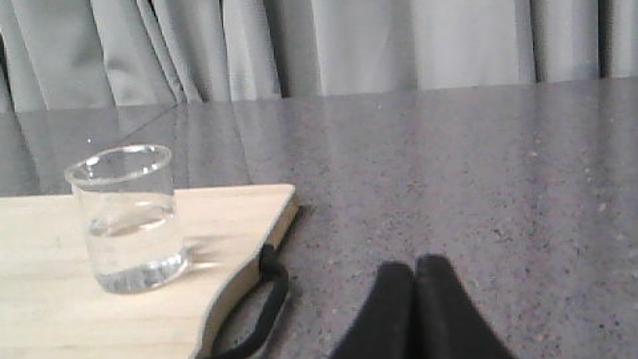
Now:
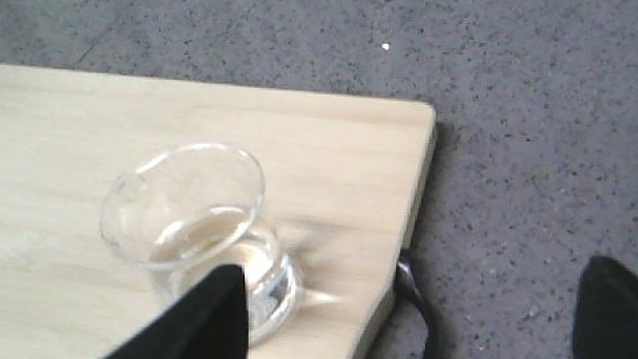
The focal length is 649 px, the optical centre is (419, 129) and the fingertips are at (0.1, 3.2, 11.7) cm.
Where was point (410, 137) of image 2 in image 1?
[275, 198]
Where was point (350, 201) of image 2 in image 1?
[230, 226]
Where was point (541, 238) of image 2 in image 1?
[366, 244]
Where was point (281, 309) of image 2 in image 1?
[175, 273]
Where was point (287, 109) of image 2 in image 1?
[188, 196]
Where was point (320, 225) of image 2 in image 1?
[208, 238]
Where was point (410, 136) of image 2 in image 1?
[275, 197]
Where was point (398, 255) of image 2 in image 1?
[262, 244]
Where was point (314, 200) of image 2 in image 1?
[204, 229]
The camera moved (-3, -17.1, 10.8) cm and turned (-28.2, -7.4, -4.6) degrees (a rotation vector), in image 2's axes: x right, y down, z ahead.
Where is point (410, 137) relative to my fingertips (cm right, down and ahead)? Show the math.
Match in image 1: (275, 198)
Lens distortion: small
Without the rotation = (275, 198) rotated by (28.2, 7.4, 4.6) degrees = (363, -142)
Disparity in y = -142 − 137 = -279 px
Pixels from centre = -142 − 129 = -271 px
Depth = (focal length × move down − pixels from centre × move ahead) / disparity = (649 × (-17.1) − (-271) × 10.8) / (-279) = (-11097.9 − (-2926.8)) / (-279) = -8171.1 / (-279) = 29.3 cm
Right of the camera = (x − centre x) × depth / focal length = (410 − 419) × 29.3 / 649 = -0.4 cm
Down from the camera = (y − centre y) × depth / focal length = (137 − 129) × 29.3 / 649 = 0.4 cm
Offset = (right, down, depth) − fingertips = (-0.4, 0.4, 29.3) − (0.1, 3.2, 11.7) = (-0.5, -2.8, 17.6) cm
Would the fingertips close on that exact spot? no
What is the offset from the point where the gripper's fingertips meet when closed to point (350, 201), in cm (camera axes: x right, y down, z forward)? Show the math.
Match in image 1: (230, 226)
Lens distortion: small
Without the rotation = (230, 226) rotated by (28.2, 7.4, 4.6) degrees = (318, -115)
Disparity in y = -115 − 201 = -316 px
Pixels from centre = -115 − 129 = -244 px
Depth = (focal length × move down − pixels from centre × move ahead) / disparity = (649 × (-17.1) − (-244) × 10.8) / (-316) = (-11097.9 − (-2635.2)) / (-316) = -8462.7 / (-316) = 26.8 cm
Right of the camera = (x − centre x) × depth / focal length = (350 − 419) × 26.8 / 649 = -2.8 cm
Down from the camera = (y − centre y) × depth / focal length = (201 − 129) × 26.8 / 649 = 3.0 cm
Offset = (right, down, depth) − fingertips = (-2.8, 3.0, 26.8) − (0.1, 3.2, 11.7) = (-2.9, -0.2, 15.1) cm
Would the fingertips close on that exact spot? no
